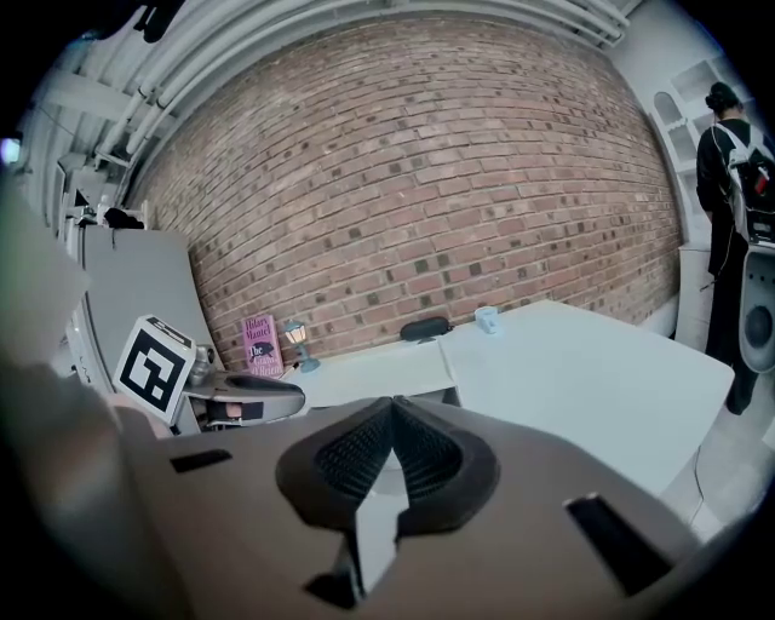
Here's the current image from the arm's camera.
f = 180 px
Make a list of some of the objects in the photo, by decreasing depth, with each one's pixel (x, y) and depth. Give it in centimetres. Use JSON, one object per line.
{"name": "pink book", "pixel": [259, 333], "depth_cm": 63.5}
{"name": "black case", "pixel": [430, 327], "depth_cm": 56.8}
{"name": "blue lantern lamp", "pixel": [294, 331], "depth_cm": 56.6}
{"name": "light blue mug", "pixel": [487, 319], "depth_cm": 49.5}

